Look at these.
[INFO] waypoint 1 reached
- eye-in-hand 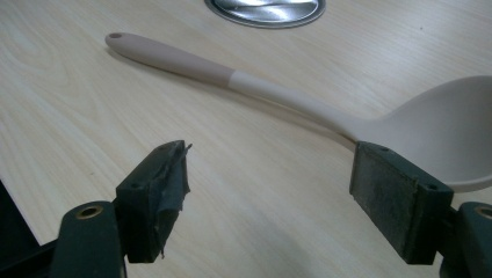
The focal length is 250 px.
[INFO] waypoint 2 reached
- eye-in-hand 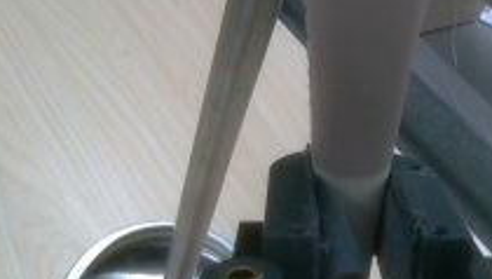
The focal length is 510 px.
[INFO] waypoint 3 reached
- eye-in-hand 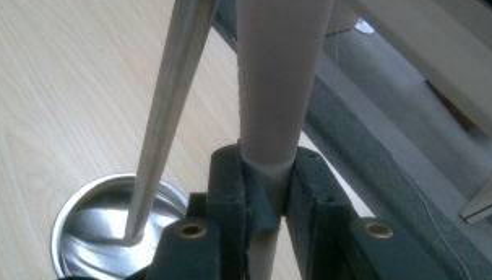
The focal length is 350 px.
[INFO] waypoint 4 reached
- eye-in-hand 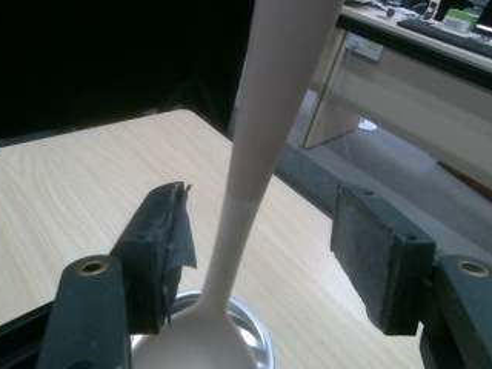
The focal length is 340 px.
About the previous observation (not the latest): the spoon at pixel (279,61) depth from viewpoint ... 3 inches
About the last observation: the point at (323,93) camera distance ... 72 inches
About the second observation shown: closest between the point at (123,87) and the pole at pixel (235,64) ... The pole at pixel (235,64)
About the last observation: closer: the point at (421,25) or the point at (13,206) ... The point at (13,206)
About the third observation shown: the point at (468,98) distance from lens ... 57 inches
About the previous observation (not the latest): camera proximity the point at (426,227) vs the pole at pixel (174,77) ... The pole at pixel (174,77)
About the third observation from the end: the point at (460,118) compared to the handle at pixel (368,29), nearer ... The handle at pixel (368,29)
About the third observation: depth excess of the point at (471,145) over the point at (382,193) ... 19 inches
